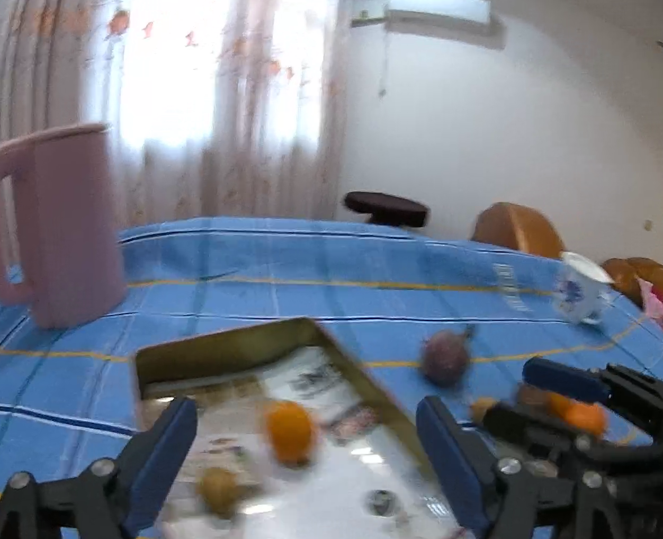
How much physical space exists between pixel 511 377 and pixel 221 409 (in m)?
0.280

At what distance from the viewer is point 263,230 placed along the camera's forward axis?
43.9cm

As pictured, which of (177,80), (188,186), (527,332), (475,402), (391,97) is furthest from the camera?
(391,97)

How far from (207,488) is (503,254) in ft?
1.800

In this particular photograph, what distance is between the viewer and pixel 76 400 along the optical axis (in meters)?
0.176

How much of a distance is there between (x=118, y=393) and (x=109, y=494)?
0.610ft

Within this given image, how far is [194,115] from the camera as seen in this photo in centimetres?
112.5

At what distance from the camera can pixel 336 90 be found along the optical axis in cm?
218.9

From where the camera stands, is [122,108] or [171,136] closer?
[122,108]

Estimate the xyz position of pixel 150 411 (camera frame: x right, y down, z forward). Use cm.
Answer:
(-12.7, 9.7, 18.5)

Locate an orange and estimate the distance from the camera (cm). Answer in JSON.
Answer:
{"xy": [290, 431], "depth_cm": 16.6}

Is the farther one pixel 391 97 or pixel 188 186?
pixel 391 97

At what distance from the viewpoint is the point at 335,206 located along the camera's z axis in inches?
104.08

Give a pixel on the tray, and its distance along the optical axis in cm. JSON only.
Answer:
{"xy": [230, 347], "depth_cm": 23.2}

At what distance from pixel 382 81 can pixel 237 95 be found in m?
1.575

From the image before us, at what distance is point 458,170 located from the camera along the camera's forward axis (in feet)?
7.728

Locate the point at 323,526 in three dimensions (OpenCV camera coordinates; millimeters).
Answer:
(-1, 140, 137)

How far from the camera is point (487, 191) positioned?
2326mm

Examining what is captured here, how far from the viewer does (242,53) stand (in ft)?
3.743
